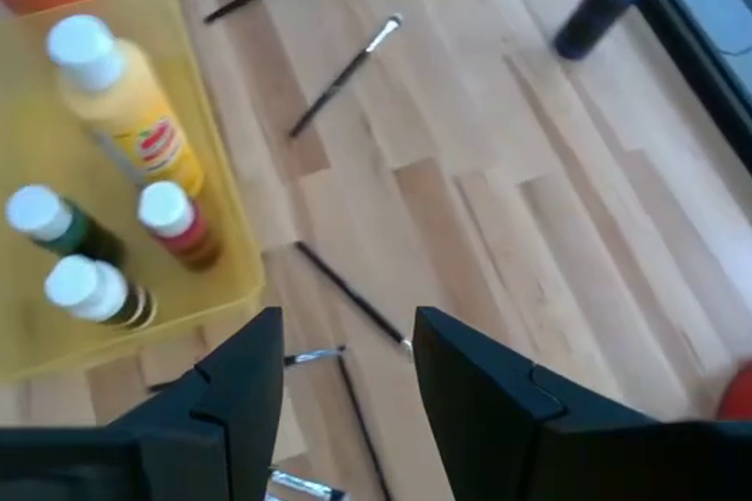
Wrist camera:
1. Straight-line from the fingertips, is the white cap near (83, 52) at most 0.4 m away?
Yes.
2. The white cap near (83, 52) is fixed in place; which horizontal direction should the thin dark paintbrush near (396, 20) be shifted to reach it?
Left.
3. Would a straight-line move of 0.27 m from the gripper's fingertips be enough to reach the larger yellowish bottle?
Yes.
4. How does the white cap near (83, 52) compare with the thin dark paintbrush in distance from the camera? Answer farther or closer.
Closer.
5. Looking at the photo, should the gripper move up or down to increase its distance from the thin dark paintbrush?
Down.
